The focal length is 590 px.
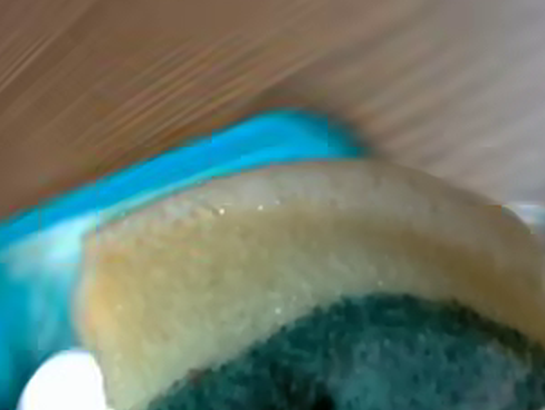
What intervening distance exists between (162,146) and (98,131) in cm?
5.1

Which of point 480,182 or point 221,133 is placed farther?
point 221,133

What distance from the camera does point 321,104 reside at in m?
0.275

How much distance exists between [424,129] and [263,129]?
0.258ft

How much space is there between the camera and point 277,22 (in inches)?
11.02

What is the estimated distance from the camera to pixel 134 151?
35.0 centimetres

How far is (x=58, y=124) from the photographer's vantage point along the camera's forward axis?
38.3 centimetres

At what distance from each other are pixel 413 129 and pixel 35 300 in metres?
0.309

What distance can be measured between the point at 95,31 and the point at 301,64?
0.457 ft

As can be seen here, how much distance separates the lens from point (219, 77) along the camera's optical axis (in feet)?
1.000

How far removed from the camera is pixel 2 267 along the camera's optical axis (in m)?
0.444

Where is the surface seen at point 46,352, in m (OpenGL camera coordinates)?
(-0.164, -0.108, -0.436)

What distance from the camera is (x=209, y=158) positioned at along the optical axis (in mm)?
305

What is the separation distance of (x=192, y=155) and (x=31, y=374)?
0.252 meters

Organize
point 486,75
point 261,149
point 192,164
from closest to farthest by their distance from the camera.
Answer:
point 486,75, point 261,149, point 192,164

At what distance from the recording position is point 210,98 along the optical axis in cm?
31.0

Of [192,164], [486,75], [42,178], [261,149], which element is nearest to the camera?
[486,75]

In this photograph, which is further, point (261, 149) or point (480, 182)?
point (261, 149)

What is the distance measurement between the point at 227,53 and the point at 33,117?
0.165 m

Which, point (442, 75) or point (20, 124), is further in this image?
point (20, 124)

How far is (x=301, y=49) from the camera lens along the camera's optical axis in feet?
0.903

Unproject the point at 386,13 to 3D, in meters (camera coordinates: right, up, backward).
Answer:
(0.048, 0.080, -0.249)

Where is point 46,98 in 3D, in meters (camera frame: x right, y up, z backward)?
(-0.141, 0.066, -0.385)
